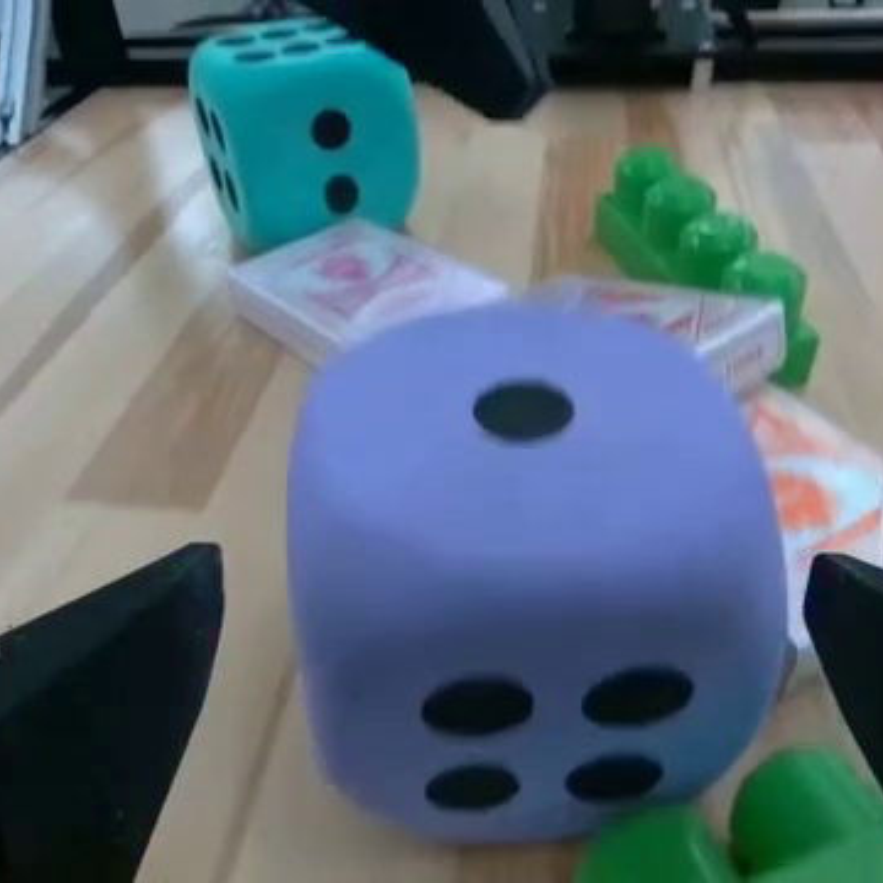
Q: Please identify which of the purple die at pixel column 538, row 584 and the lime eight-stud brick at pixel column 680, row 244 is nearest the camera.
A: the purple die
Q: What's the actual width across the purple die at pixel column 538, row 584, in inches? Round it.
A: 3in
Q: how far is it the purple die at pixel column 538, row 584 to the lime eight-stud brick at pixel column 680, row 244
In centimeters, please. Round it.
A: 21cm
